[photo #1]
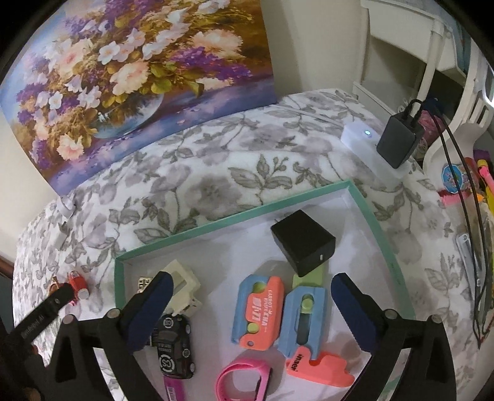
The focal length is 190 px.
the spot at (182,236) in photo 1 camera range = 7.5 inches.
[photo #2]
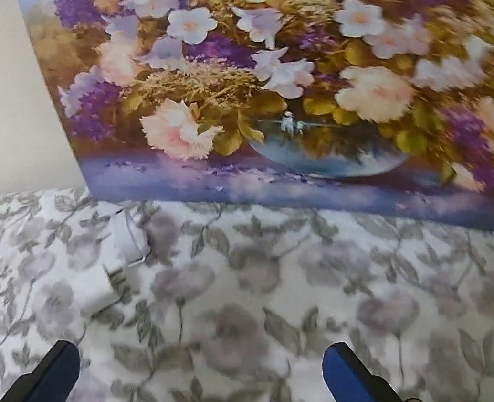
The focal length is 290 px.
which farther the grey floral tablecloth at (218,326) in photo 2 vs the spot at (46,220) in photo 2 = The spot at (46,220) in photo 2.
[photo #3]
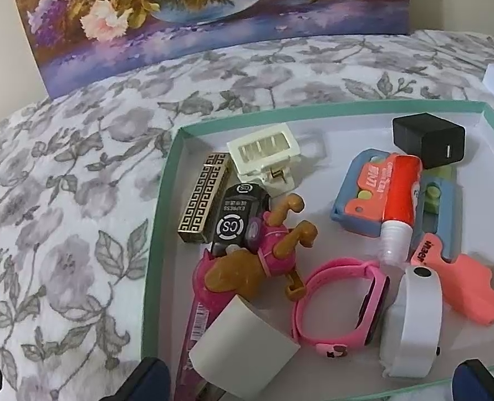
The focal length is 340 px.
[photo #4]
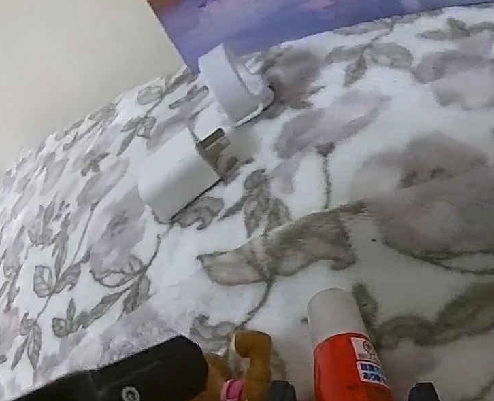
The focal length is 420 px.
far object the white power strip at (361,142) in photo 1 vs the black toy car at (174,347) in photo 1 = The white power strip.
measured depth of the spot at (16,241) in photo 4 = 16.5 inches.
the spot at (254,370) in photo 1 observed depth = 5.5 inches.
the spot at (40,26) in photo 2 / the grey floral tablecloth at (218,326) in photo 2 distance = 14.7 inches.
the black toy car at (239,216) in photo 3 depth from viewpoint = 8.6 inches.
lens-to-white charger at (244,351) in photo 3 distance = 6.0 inches.
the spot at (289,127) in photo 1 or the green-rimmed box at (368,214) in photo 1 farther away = The spot at (289,127) in photo 1.
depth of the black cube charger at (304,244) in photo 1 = 6.1 inches.
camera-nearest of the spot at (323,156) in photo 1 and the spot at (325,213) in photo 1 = The spot at (325,213) in photo 1.
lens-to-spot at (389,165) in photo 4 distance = 7.0 inches.
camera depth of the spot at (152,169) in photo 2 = 13.3 inches.
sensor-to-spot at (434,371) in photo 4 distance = 4.5 inches.
